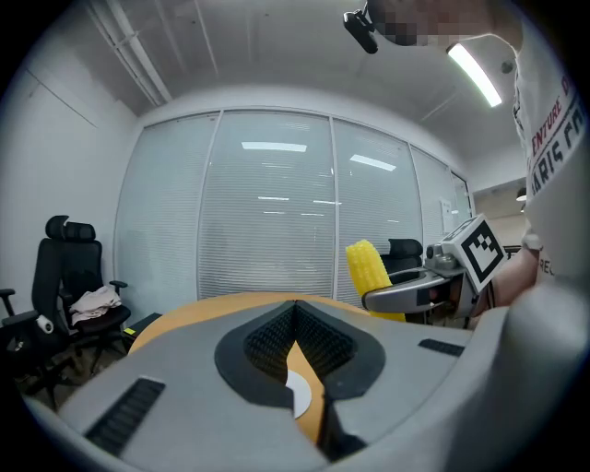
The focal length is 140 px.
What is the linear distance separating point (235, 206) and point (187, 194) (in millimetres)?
447

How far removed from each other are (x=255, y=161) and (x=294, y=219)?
22.75 inches

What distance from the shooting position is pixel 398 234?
1.164 metres

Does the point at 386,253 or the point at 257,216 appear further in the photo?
the point at 386,253

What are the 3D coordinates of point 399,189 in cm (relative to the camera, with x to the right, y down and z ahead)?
(108.6, -46.4, 120.2)

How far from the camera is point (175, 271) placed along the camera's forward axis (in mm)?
908

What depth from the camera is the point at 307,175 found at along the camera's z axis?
3.563 feet

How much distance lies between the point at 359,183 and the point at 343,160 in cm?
25.2

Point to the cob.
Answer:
(369, 266)

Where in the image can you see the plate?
(299, 392)

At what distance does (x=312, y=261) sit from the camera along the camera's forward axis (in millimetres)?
1048

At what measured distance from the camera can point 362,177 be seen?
1.148 meters

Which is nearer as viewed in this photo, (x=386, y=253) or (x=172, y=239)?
(x=172, y=239)

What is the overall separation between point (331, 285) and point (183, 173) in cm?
155.5

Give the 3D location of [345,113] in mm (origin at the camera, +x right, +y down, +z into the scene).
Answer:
(552, -1312, 1183)

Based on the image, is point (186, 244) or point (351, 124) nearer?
point (186, 244)

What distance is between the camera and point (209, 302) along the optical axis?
685 mm

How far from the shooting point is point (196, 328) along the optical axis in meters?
0.069

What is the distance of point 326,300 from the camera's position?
32.15 inches
